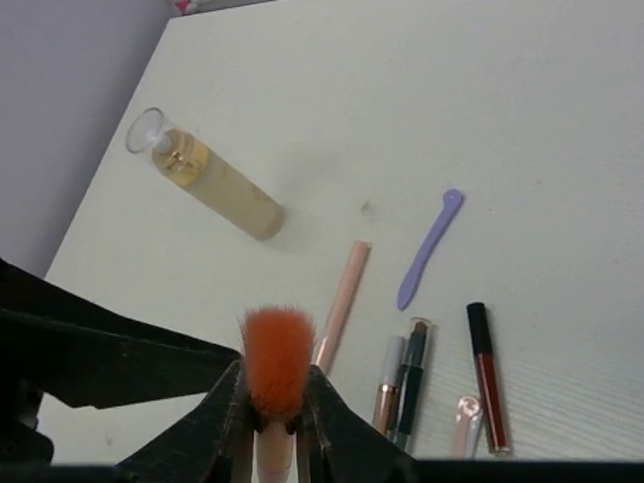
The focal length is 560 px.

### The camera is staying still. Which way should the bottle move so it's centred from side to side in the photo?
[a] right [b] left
[a]

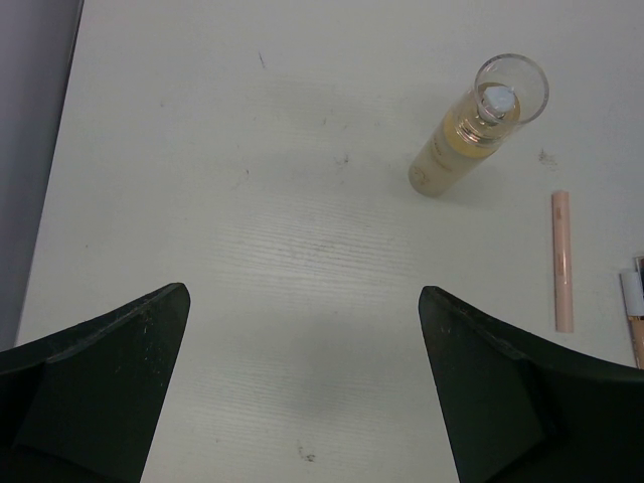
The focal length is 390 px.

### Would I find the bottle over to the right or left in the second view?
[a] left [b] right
[b]

